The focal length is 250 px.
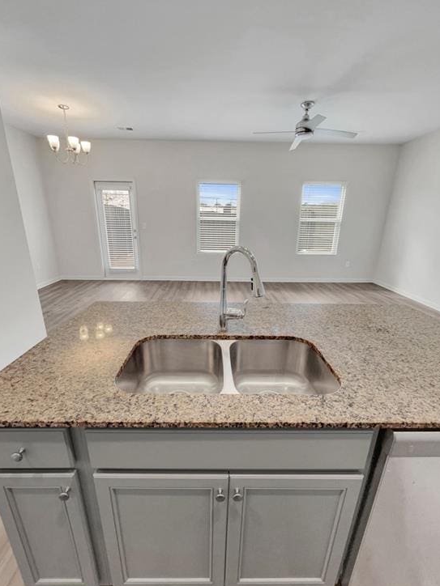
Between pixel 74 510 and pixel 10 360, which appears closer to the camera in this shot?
pixel 74 510

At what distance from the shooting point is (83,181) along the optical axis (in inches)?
208

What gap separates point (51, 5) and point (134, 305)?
2.32 meters

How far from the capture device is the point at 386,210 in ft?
18.5

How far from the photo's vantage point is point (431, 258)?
454 cm

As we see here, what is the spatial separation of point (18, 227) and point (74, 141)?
8.77ft

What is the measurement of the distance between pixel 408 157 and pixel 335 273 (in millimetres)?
2644

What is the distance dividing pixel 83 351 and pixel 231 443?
632 mm

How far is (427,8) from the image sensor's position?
73.2 inches

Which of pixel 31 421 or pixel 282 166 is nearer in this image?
pixel 31 421

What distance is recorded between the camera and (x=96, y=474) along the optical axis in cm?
70

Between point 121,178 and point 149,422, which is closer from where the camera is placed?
point 149,422

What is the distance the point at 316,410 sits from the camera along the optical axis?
2.17 ft

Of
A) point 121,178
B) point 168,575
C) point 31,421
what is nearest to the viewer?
point 31,421

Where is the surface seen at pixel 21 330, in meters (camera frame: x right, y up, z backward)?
(-1.64, -0.31, -2.04)

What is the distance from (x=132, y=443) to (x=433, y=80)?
4333mm

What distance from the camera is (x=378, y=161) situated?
17.7 feet

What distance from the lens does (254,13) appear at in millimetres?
1890

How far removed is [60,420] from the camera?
616 millimetres

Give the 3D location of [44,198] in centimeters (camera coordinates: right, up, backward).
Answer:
(-370, 198, -524)

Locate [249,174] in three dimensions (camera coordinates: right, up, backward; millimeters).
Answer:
(632, 2511, -5358)

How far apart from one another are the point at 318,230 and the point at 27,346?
18.6 ft

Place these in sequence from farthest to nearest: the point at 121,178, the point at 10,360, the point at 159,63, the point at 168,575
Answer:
the point at 121,178
the point at 159,63
the point at 10,360
the point at 168,575
